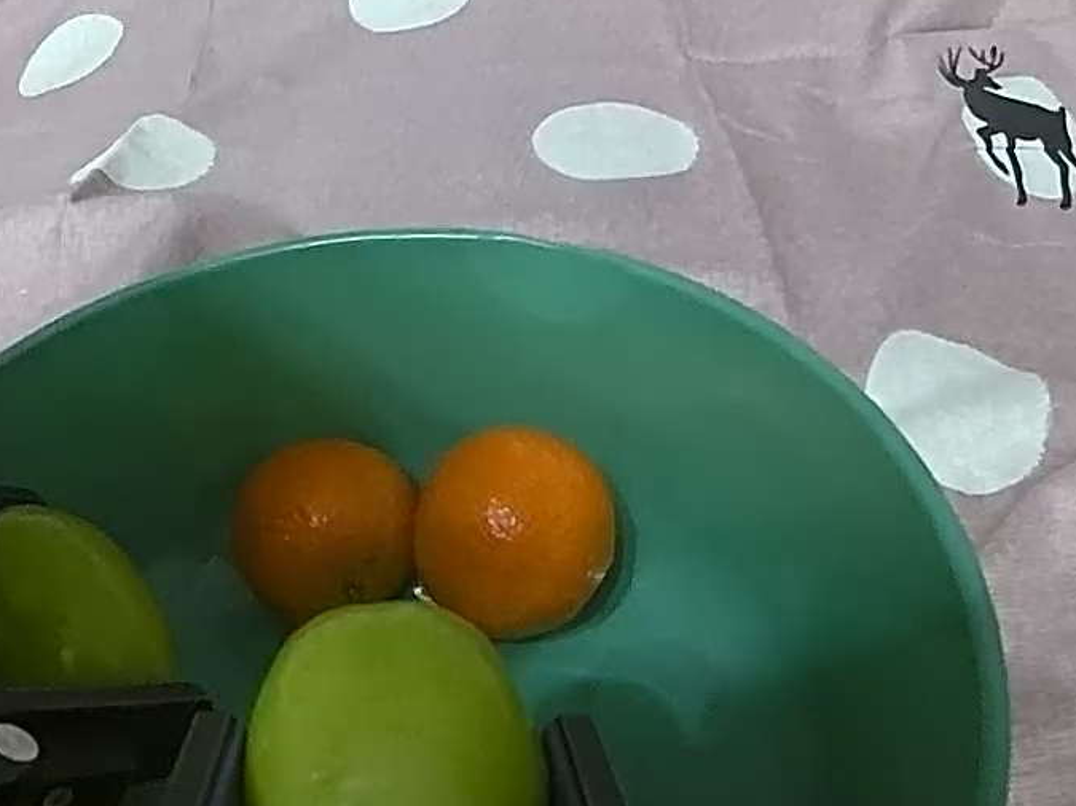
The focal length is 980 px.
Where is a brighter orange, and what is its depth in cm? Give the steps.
Pixel: (518, 531)
Opposite edges: (429, 475), (598, 584)
Size in pixels = √((598 - 429)² + (584 - 475)²) = 201 px
True size ≈ 4.3 cm
Depth = focal length × true size / size in pixels = 980 × 4.3 / 201 = 21.0 cm
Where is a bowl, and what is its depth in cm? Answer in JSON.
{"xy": [783, 661], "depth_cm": 18.4}
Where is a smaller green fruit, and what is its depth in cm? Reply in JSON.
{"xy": [58, 602], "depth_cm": 15.3}
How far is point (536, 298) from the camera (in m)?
0.206
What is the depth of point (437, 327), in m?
0.217
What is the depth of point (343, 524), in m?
0.211
